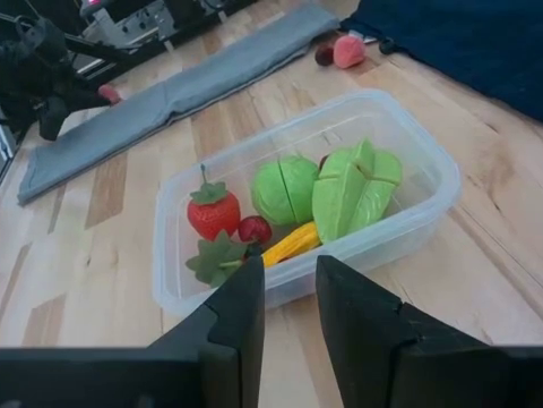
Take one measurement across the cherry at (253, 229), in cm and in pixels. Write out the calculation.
Actual size ≈ 2.2 cm
Edge pixels: (238, 229), (270, 229)
Size in pixels = 270 - 238 = 32 px
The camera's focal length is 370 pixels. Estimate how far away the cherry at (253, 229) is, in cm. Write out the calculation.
Distance from the camera = focal length × actual size / size in pixels = 370 × 2.2 / 32 = 25.4 cm
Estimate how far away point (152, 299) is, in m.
0.27
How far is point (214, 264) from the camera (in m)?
0.23
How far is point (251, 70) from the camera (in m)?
0.44
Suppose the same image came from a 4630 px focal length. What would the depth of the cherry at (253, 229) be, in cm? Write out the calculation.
Distance from the camera = focal length × actual size / size in pixels = 4630 × 2.2 / 32 = 318.3 cm
